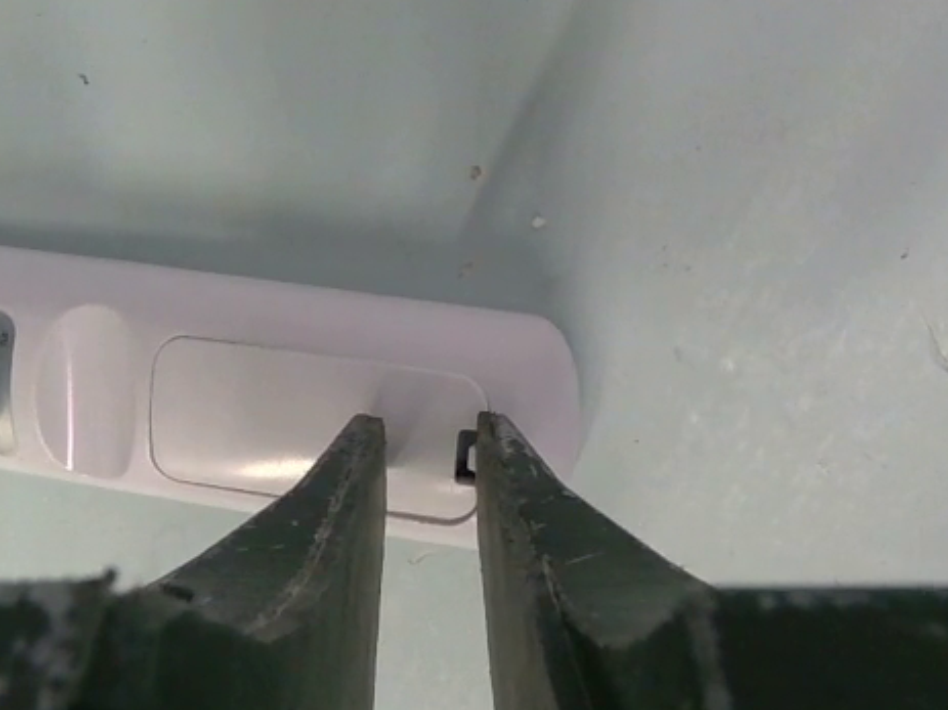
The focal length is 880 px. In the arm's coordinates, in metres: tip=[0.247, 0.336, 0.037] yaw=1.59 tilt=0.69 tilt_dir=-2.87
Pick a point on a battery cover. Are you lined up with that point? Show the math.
Battery cover: pixel (256, 422)
Where the gripper would land if lowered vertically: (430, 433)
Gap right in the picture: about -0.031 m
Gap up in the picture: about 0.000 m
Picture right, in the arm's axes = (cos(yaw), sin(yaw)) = (cos(1.59), sin(1.59)) = (-0.019, 1.000)
Picture up, in the arm's axes = (-sin(yaw), cos(yaw)) = (-1.000, -0.019)
Move = gap right * picture right + gap up * picture up = -0.031 * (-0.019, 1.000) + 0.000 * (-1.000, -0.019) = (0.001, -0.031) m
Goal = tip + move = (0.247, 0.336) + (0.001, -0.031) = (0.248, 0.305) m
Length of the move = sqrt(0.001^2 + (-0.031)^2) = 0.031 m
Lined up (within 0.02 m)? 0.031 >= 0.02, so no
